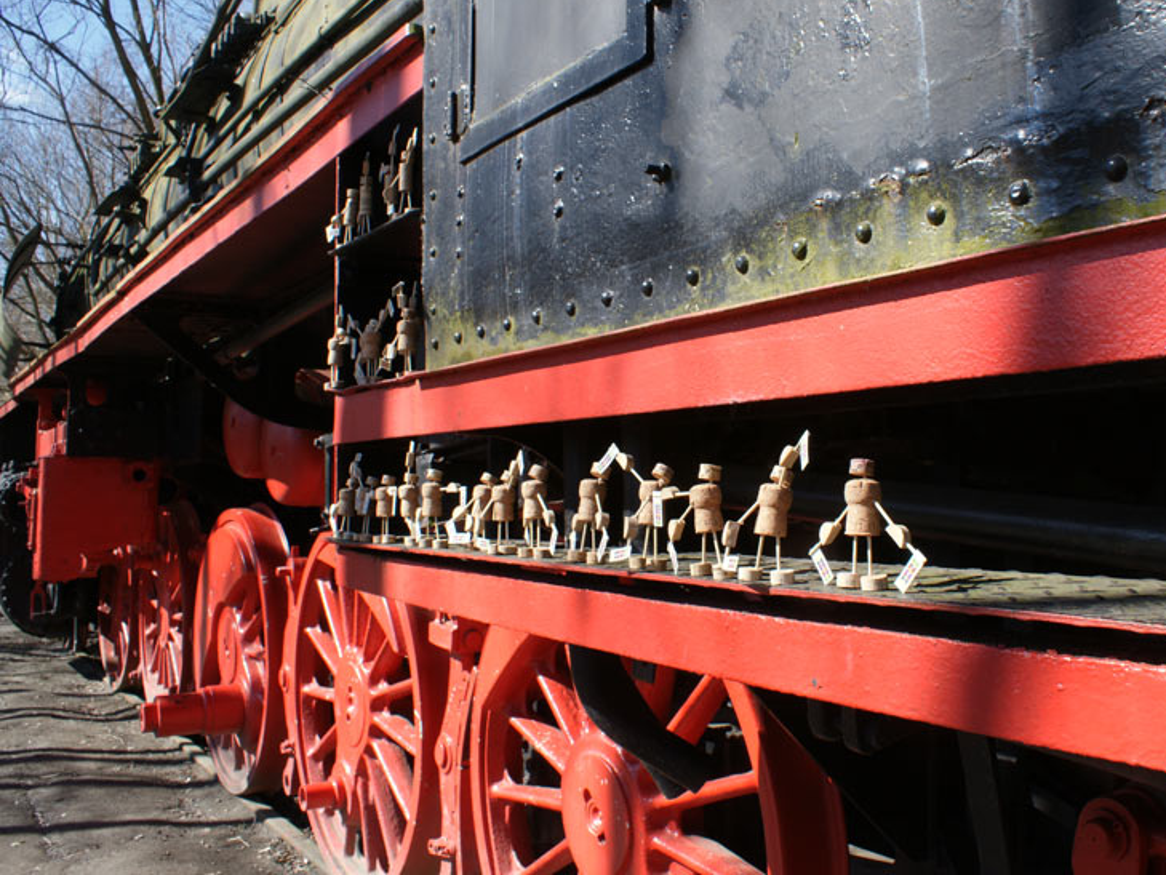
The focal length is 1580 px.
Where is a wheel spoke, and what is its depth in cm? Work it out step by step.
Pixel: (715, 792)
Edge pixels: (656, 807), (758, 779)
Span in pixels = √((758 − 656)² + (807 − 779)²) = 106 px
Physical span ≈ 27.6 cm
Distance = focal length × physical span ÷ span in pixels = 1580 × 27.6 ÷ 106 = 411.4 cm
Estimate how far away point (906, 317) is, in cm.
301.5
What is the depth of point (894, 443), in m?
4.521
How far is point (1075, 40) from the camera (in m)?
2.814
